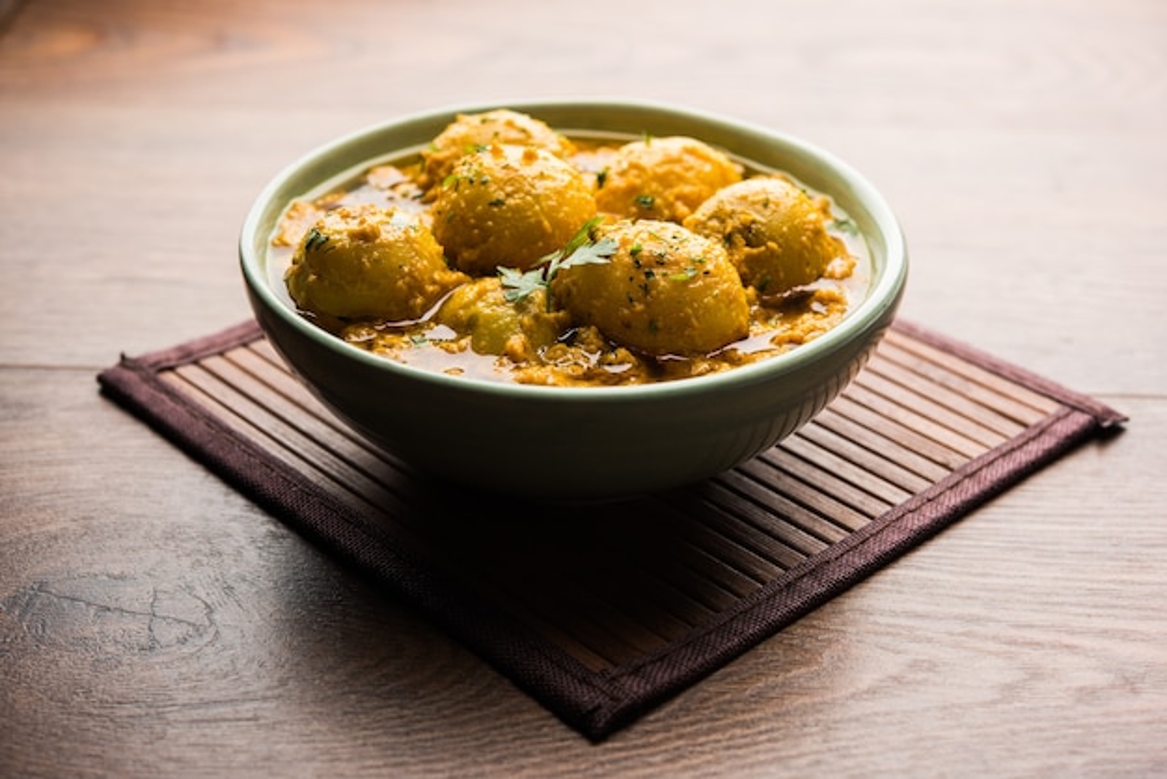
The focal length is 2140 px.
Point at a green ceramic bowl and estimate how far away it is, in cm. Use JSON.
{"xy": [582, 414], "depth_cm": 48.3}
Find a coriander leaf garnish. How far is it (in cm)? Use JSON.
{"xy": [556, 263], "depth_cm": 52.0}
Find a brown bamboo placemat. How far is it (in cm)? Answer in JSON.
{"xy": [636, 554], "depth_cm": 52.8}
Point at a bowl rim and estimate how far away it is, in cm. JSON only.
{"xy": [614, 394], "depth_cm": 48.1}
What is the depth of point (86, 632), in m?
0.504
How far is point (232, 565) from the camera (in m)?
0.527
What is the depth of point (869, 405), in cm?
59.5
